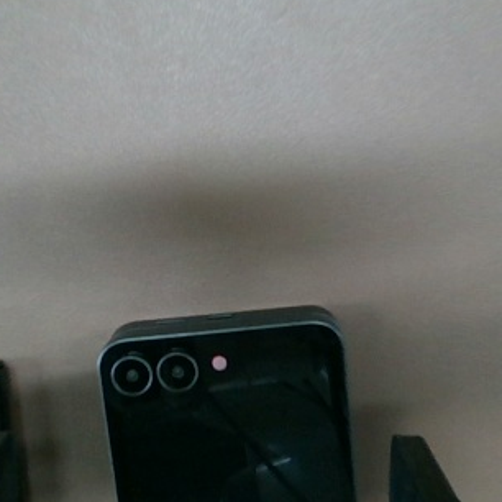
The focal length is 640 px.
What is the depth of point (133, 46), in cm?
18.2
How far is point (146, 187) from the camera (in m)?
0.19
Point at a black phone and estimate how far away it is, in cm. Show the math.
Position in the image: (227, 406)
Edge pixels: (111, 459), (350, 438)
Size in the image = √((350 − 111)² + (459 − 438)²) = 240 px
Real size ≈ 6.9 cm
Distance = focal length × real size / size in the image = 640 × 6.9 / 240 = 18.4 cm
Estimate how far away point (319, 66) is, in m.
0.18
